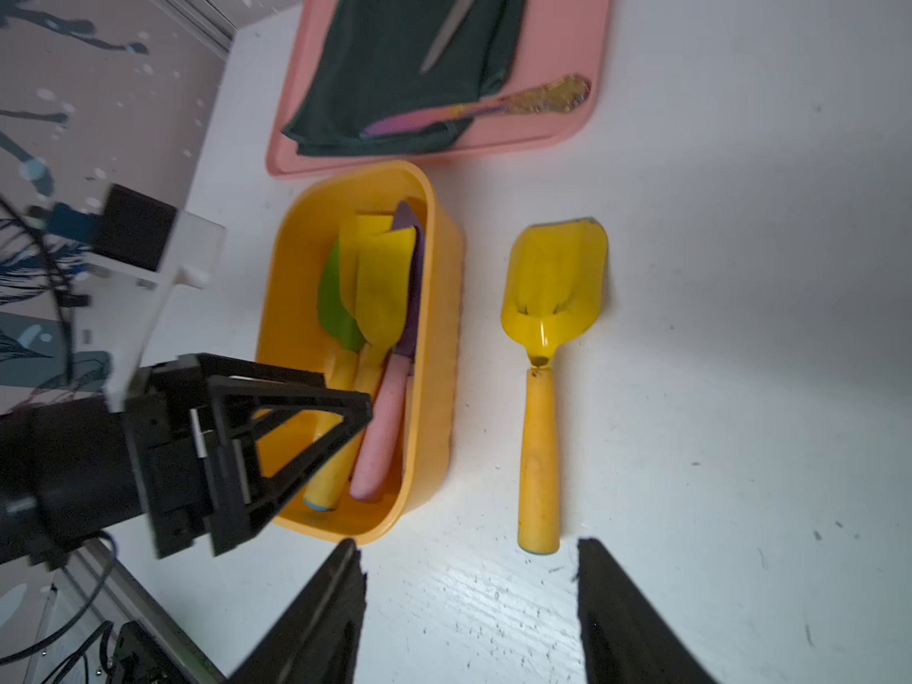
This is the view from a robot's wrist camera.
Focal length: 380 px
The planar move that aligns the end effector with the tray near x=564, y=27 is 7.6 centimeters to the right and 15.9 centimeters up.
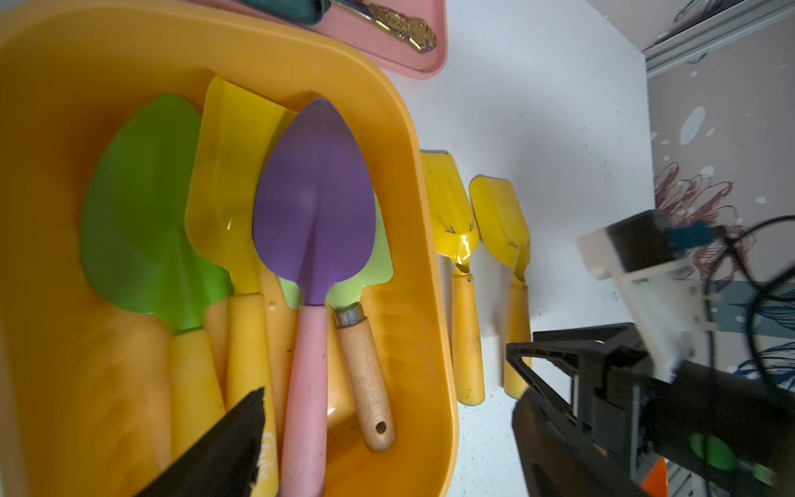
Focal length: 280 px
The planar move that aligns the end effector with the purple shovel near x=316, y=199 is 4.4 centimeters to the left and 3.6 centimeters up.
